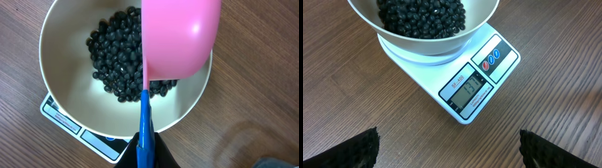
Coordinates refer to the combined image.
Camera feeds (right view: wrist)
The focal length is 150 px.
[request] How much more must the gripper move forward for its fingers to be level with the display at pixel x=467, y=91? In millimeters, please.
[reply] 123 mm.
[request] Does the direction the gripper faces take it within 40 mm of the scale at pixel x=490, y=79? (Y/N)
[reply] N.
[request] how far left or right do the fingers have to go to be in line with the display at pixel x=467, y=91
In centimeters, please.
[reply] Right by 2.2 cm.
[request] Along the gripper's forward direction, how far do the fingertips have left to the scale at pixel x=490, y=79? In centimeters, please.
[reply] 14.1 cm.
